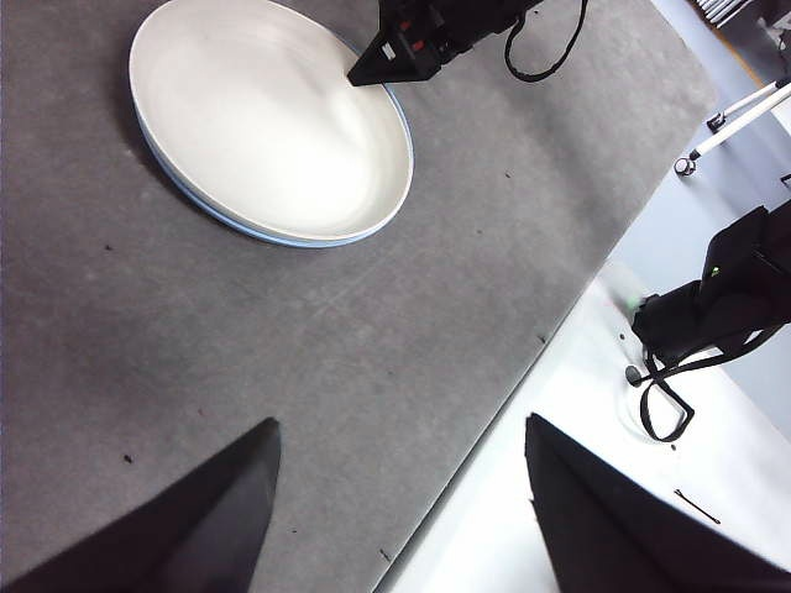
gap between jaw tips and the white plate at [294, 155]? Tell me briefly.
The separation between the fingertips and the white plate at [294, 155] measures 0.332 m.
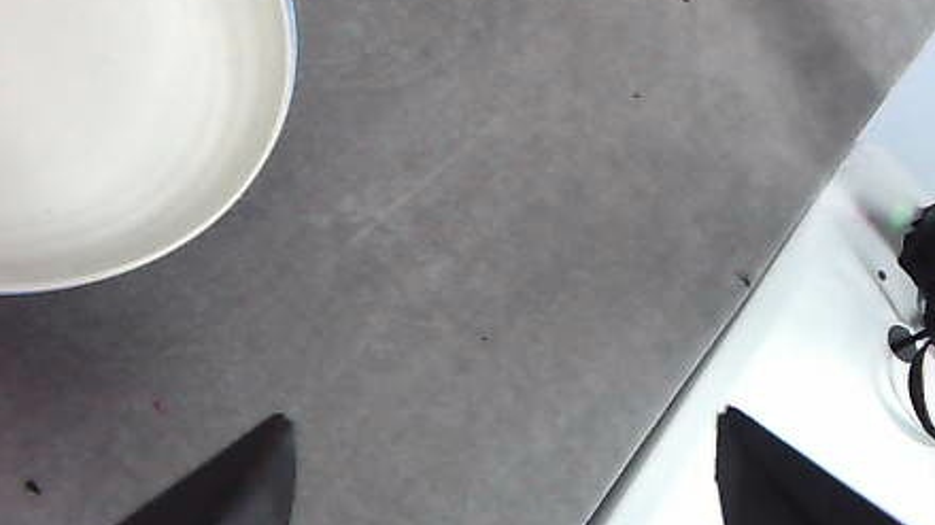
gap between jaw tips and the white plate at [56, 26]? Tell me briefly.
The separation between the fingertips and the white plate at [56, 26] measures 0.262 m.
